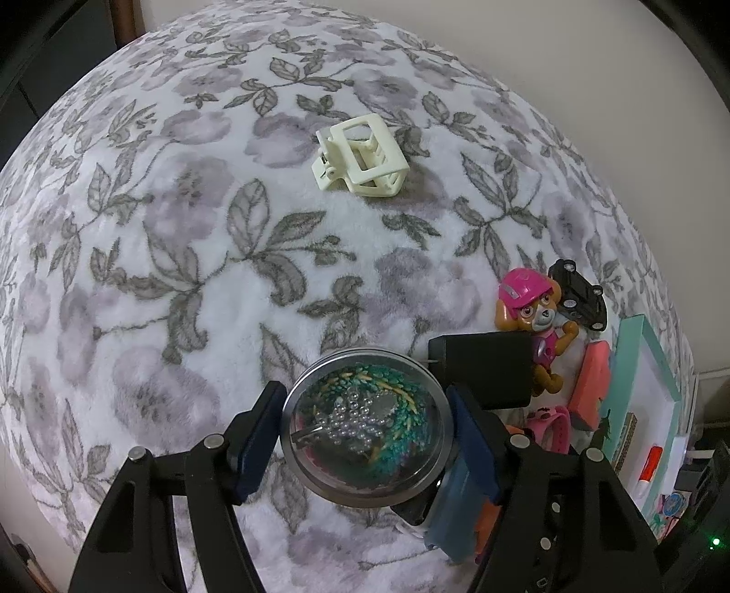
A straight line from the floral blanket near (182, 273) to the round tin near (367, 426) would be 0.12 m long.
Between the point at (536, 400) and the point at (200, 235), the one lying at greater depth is the point at (536, 400).
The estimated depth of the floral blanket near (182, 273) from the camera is 0.13 m.
